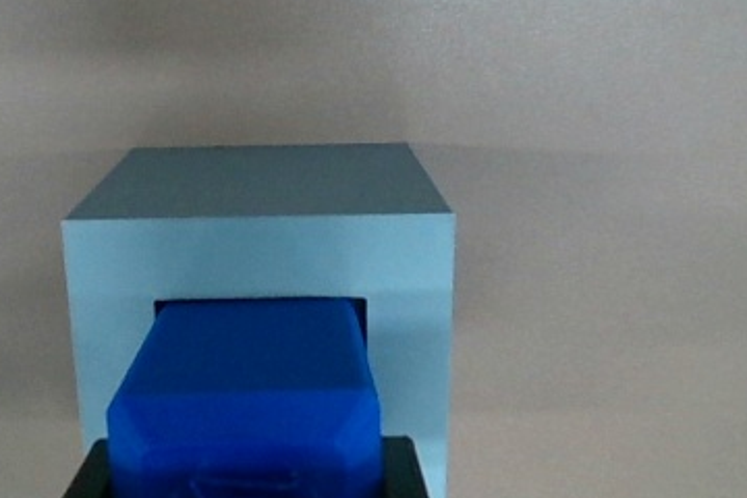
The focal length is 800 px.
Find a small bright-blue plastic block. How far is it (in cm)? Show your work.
Pixel: (243, 413)
Endpoints: (112, 481), (380, 471)
Apparent size = √((380 - 112)² + (481 - 471)²) = 268 px
Physical size ≈ 4.4 cm
Depth = focal length × physical size / apparent size = 800 × 4.4 / 268 = 13.1 cm
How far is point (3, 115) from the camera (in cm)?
25.5
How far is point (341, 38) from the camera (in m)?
0.251
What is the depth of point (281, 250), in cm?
18.3
